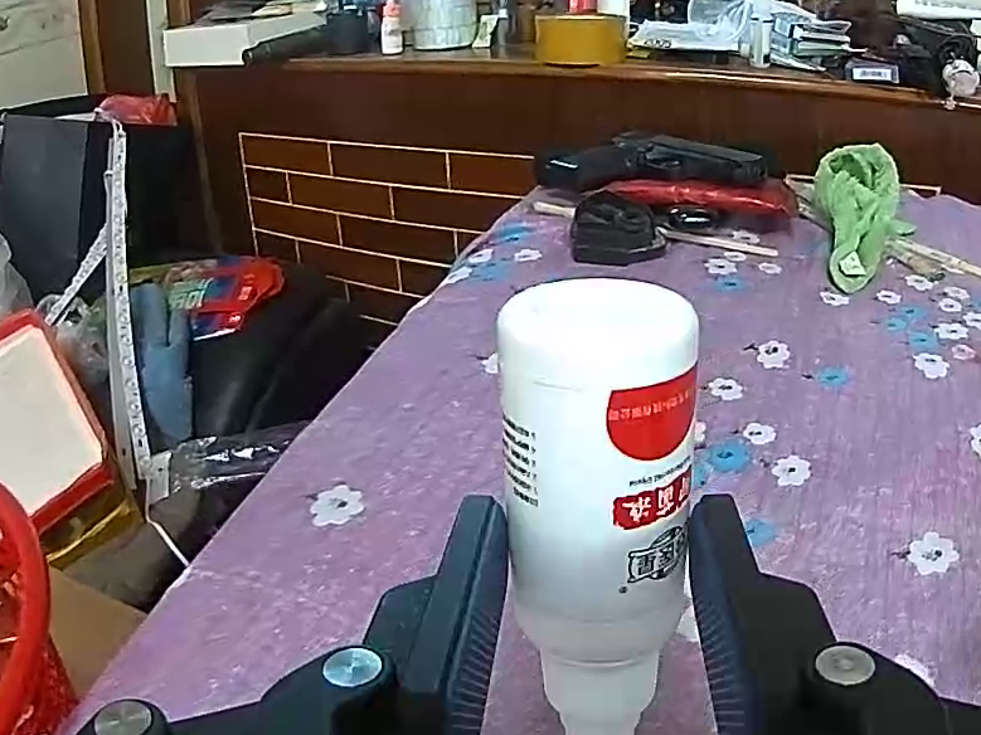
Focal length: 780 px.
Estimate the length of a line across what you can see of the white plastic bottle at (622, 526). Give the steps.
Real size ≈ 2.6 cm
Opposite edges: (509, 526), (684, 526)
Size in the image = 684 − 509 = 175 px
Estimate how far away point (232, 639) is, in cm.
23.8
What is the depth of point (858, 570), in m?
0.28
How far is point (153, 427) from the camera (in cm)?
76.8
